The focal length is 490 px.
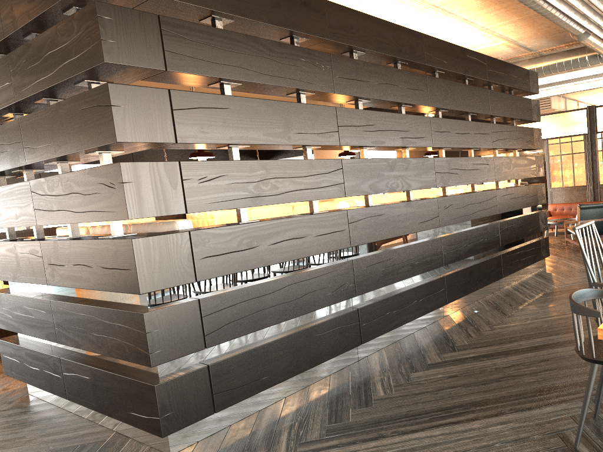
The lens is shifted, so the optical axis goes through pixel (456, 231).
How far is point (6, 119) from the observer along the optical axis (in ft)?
11.6

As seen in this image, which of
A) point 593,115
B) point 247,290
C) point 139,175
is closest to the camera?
point 139,175

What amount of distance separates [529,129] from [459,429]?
471 centimetres

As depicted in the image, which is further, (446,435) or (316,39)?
(316,39)

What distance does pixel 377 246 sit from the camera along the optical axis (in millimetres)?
4090

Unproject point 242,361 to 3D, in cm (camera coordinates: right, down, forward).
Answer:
(-130, 79, 297)

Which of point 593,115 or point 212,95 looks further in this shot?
point 593,115

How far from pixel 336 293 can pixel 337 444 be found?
123 cm

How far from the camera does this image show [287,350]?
3.25m

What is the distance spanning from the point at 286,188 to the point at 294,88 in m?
0.69

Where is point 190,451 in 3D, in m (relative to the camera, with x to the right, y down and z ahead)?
(-1.46, 1.21, 2.69)

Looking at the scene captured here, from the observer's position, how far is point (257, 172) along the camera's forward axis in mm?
3077

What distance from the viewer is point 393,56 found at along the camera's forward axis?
4.21 meters

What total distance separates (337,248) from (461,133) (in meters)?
2.10

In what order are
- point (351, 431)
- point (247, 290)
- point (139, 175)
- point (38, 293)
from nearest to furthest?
point (139, 175)
point (351, 431)
point (247, 290)
point (38, 293)

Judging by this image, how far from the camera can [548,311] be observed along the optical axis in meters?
4.78

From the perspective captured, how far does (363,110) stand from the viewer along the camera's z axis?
12.8ft

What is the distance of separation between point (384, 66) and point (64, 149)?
90.1 inches

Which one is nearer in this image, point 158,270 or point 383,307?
point 158,270

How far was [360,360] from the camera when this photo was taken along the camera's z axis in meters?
3.88

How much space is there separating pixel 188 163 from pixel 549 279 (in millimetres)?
4484

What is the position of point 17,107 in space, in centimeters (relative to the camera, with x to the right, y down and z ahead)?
(-285, -80, 318)

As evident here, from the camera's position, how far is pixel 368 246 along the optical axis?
400 centimetres
